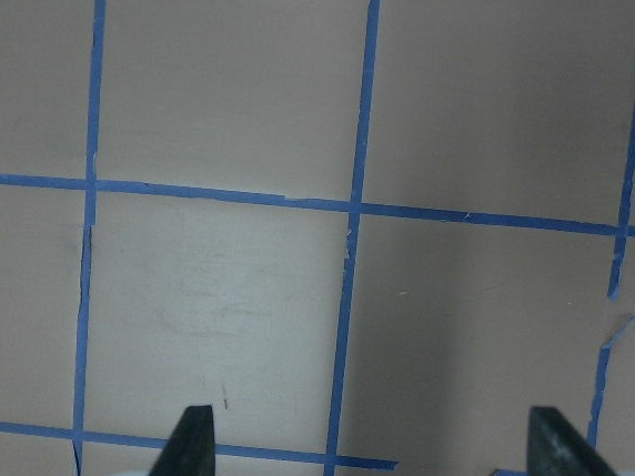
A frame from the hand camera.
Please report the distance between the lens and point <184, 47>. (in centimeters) Estimated at 46.1 cm.
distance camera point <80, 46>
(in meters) The depth is 0.465 m.
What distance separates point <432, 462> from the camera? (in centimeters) Point <432, 462> sits about 48.6 cm away.
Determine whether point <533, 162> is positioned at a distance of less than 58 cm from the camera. Yes
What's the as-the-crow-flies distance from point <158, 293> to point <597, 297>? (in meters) I get 0.404 m.
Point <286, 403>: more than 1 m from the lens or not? No
